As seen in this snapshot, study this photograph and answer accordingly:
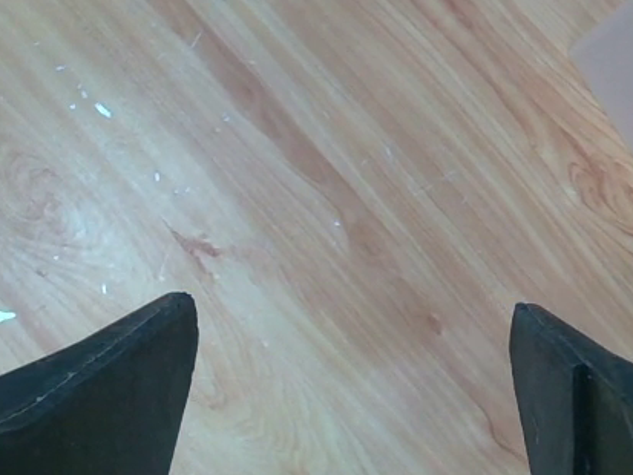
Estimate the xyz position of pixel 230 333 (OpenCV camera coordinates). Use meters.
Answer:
(-0.037, 0.043, 0.298)

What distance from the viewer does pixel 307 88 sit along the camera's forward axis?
301 millimetres

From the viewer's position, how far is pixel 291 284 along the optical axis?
0.979 ft

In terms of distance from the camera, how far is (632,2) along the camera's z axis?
9.25 inches

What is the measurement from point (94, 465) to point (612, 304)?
260mm

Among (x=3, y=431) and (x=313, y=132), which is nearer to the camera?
(x=3, y=431)

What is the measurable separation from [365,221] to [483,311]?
2.69 inches

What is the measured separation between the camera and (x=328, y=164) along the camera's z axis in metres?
0.300

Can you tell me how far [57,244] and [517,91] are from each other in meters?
0.219

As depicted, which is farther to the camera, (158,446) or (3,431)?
(158,446)

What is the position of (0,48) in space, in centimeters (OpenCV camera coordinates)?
(-13.9, -8.4, 30.3)

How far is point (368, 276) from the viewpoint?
0.977 ft

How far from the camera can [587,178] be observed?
29.8 cm

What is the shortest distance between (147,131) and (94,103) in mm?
27

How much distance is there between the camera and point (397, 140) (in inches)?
11.79

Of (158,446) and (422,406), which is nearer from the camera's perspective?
(158,446)

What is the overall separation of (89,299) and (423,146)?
16.4cm

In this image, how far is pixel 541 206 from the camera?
0.977 ft

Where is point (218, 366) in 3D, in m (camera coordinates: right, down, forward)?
(-0.043, 0.057, 0.298)

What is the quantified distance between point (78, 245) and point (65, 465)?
0.221 m

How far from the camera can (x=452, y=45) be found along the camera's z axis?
0.301 metres

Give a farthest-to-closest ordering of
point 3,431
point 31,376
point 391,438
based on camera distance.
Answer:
point 391,438 → point 31,376 → point 3,431

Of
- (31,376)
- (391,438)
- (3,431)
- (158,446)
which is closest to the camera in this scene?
(3,431)
